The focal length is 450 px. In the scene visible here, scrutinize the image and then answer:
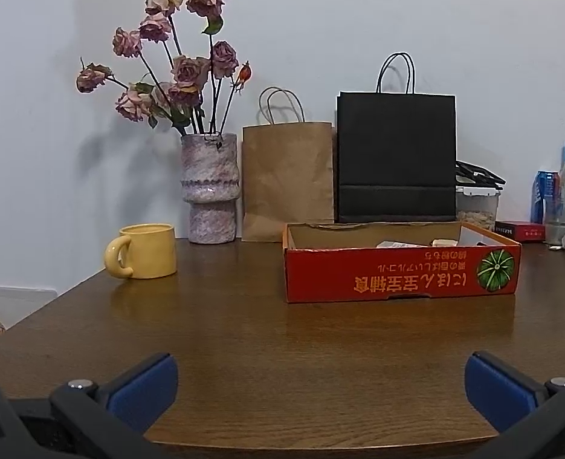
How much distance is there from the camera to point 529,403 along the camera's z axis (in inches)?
3.59

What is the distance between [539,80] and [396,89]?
38.3 cm

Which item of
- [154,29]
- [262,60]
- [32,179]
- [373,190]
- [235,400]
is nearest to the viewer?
[235,400]

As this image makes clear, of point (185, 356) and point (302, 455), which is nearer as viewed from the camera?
point (302, 455)

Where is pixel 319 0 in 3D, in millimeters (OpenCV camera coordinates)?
(80, -551, 986)

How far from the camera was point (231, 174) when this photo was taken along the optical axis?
0.978 meters

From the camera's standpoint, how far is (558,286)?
23.47 inches

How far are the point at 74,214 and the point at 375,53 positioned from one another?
87.2 centimetres

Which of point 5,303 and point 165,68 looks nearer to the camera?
point 165,68

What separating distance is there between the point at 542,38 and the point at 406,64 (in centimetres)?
38.2

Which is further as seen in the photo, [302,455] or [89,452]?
[302,455]

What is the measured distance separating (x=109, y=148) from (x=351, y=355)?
0.909 metres

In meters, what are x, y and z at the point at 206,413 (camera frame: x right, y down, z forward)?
(-0.061, 0.141, 0.324)

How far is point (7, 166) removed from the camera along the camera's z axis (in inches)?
44.39

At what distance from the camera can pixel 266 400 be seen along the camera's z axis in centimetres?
34.4

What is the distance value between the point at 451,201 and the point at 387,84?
1.034 feet

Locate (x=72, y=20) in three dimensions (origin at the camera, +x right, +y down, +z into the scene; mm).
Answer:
(-585, -571, 1047)

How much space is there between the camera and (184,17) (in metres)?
1.022

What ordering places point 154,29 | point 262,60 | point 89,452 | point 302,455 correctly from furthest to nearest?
point 262,60 > point 154,29 > point 302,455 > point 89,452

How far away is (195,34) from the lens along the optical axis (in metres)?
1.027

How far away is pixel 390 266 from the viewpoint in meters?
0.562

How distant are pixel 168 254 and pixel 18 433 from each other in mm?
676

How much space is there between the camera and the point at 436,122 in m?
0.903
